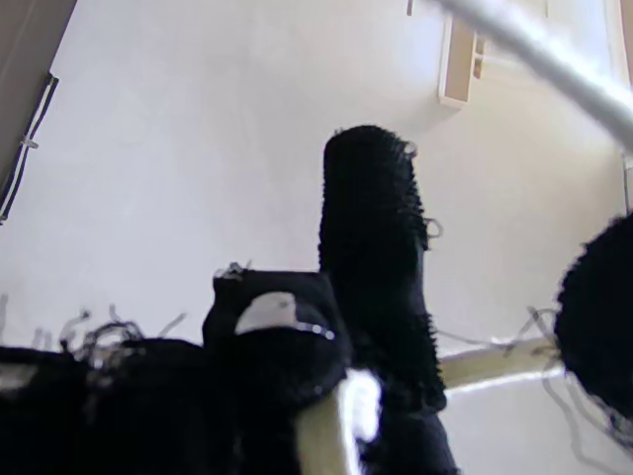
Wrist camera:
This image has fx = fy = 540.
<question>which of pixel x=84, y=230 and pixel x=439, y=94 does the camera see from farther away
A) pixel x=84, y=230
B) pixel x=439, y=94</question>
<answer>B) pixel x=439, y=94</answer>
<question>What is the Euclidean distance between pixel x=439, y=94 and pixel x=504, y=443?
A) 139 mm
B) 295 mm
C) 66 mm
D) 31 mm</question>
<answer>B) 295 mm</answer>
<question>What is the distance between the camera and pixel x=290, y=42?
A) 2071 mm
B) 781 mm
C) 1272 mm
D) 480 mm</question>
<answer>D) 480 mm</answer>
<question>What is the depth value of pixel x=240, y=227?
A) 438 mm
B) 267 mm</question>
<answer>A) 438 mm</answer>
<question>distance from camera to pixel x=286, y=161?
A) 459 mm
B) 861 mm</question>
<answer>A) 459 mm</answer>
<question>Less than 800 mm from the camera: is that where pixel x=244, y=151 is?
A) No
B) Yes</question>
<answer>B) Yes</answer>
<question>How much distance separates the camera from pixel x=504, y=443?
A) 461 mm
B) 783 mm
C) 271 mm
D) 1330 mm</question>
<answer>A) 461 mm</answer>
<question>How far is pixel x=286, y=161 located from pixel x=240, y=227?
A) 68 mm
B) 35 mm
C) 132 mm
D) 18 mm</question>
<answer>A) 68 mm</answer>
